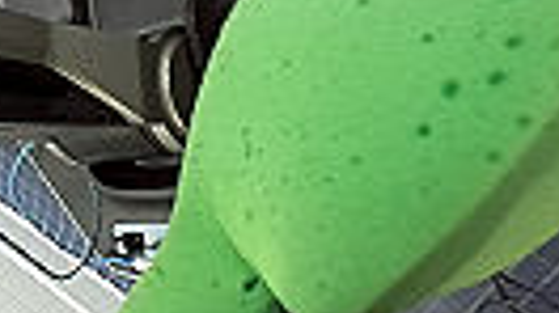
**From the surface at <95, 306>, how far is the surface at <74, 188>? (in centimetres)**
roughly 68.8 centimetres

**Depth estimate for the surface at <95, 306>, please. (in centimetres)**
roughly 101.9 centimetres

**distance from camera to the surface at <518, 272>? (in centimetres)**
roughly 71.4 centimetres

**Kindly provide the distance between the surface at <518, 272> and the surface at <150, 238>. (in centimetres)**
roughly 65.5 centimetres

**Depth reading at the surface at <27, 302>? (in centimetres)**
roughly 94.7 centimetres

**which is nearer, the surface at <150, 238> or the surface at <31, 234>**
the surface at <150, 238>

